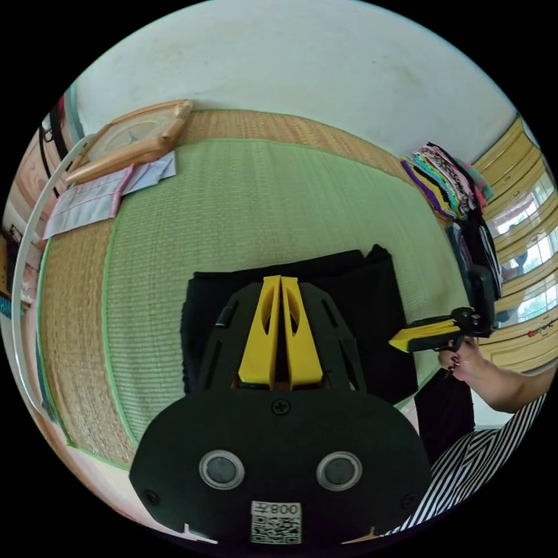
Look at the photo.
From the viewpoint of this photo, the spot at 176,333 is 208 mm away.
Looking through the camera, the spot at 342,257 is about 302 mm away.
In this image, the depth of the spot at 160,401 is roughly 169 mm.
Depth-wise, of the spot at 400,192 and the spot at 209,169, the nearer is the spot at 209,169.
From the camera, the spot at 214,230 is more distant than the spot at 180,292 by 40 mm.
